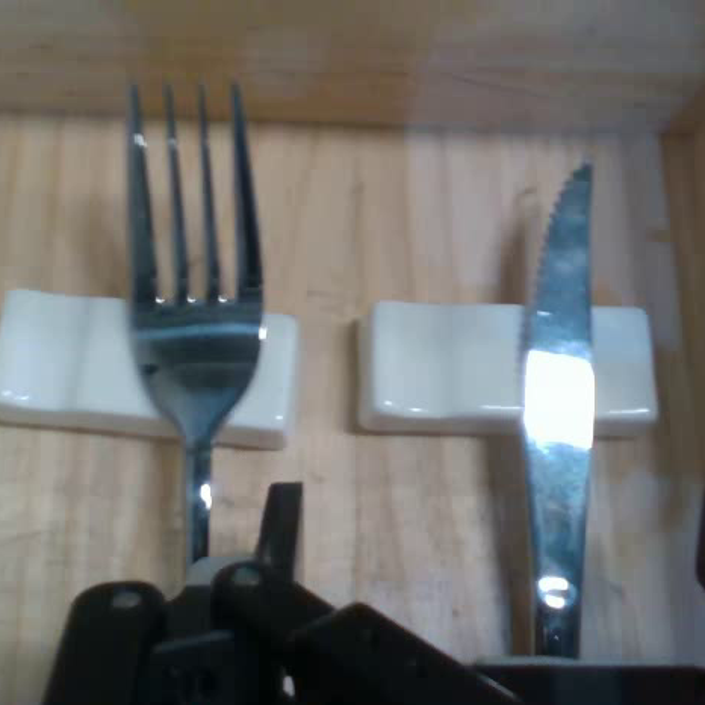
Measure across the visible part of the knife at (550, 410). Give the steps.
Real size ≈ 1.7 cm
Endpoints: (524, 410), (595, 410)
Size in the image = 595 - 524 = 71 px
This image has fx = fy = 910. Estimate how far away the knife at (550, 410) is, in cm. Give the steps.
Depth = focal length * real size / size in the image = 910 * 1.7 / 71 = 21.8 cm
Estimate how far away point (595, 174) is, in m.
0.268
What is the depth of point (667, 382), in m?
0.250
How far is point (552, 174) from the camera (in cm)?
26.9
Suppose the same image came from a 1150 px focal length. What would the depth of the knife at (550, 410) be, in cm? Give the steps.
Depth = focal length * real size / size in the image = 1150 * 1.7 / 71 = 27.5 cm
